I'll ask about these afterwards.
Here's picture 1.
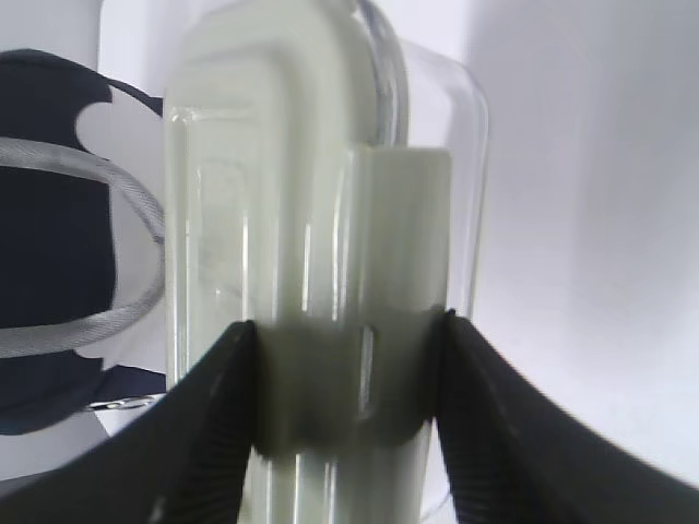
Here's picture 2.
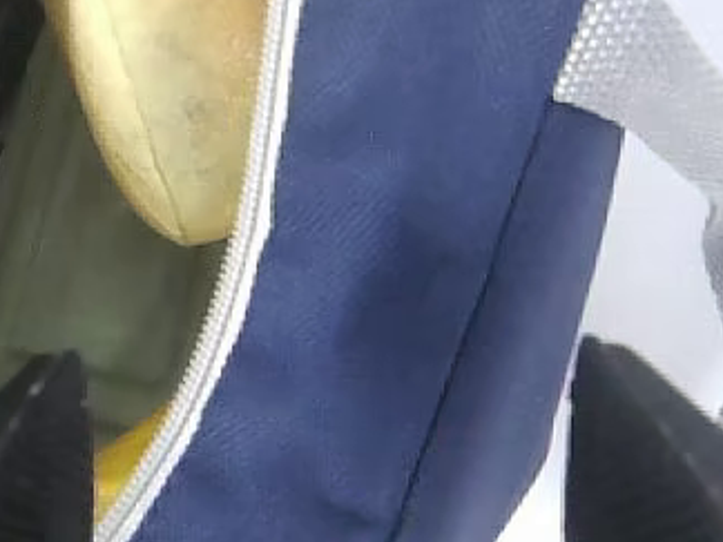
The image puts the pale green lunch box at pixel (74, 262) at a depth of 29 cm.
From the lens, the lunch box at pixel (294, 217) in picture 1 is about 10 cm away.
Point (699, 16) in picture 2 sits 31 cm from the camera.
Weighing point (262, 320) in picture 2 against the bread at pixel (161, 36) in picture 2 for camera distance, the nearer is point (262, 320) in picture 2.
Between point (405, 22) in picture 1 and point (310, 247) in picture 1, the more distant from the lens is point (405, 22) in picture 1.
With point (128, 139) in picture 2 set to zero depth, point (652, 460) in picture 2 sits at -13 cm.
